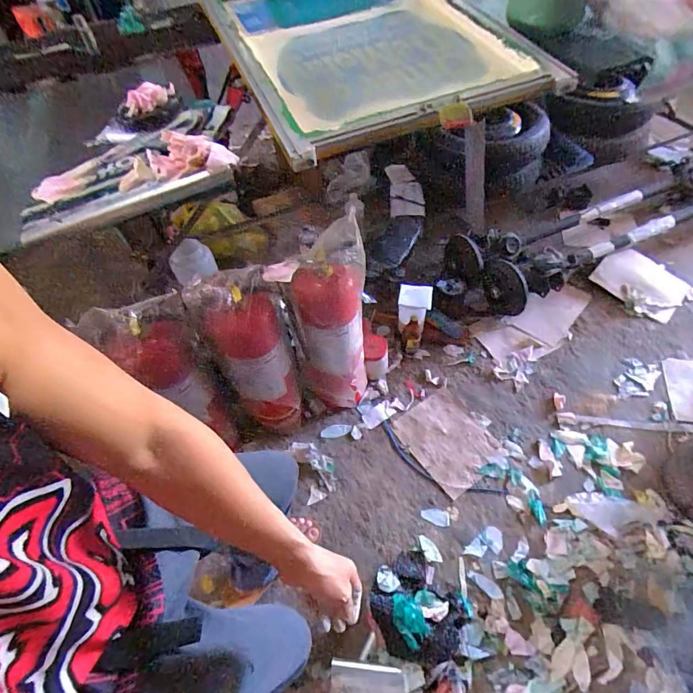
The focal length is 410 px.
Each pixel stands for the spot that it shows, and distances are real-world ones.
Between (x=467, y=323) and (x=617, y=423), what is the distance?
577mm

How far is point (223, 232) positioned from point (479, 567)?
153.7 cm

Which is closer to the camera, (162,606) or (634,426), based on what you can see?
(162,606)

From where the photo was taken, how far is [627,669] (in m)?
0.930

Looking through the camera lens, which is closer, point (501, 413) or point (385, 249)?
point (501, 413)

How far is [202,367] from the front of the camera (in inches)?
41.69

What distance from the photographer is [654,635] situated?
968mm

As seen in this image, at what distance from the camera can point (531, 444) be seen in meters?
1.282

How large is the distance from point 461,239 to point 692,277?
102.4 cm

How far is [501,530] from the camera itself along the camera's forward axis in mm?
1130

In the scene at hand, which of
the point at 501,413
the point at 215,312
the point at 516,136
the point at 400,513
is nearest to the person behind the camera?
the point at 215,312

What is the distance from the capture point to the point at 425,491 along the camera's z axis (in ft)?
3.992

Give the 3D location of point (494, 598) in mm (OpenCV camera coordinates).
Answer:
(370, 628, 1030)

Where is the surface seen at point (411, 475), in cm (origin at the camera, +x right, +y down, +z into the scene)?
(19.7, 38.9, 124.5)

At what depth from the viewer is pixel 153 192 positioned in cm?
62.9

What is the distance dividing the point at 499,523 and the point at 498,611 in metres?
0.213

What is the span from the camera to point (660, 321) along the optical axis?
1577mm

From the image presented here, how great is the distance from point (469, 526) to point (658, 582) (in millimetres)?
468

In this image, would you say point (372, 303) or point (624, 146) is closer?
point (372, 303)

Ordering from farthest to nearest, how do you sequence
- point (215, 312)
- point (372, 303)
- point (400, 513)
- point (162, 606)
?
point (372, 303)
point (400, 513)
point (215, 312)
point (162, 606)

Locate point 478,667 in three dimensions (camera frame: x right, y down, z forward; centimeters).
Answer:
(30.5, 74.0, 95.2)

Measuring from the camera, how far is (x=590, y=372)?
1.449 metres

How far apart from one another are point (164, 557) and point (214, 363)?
55.4cm
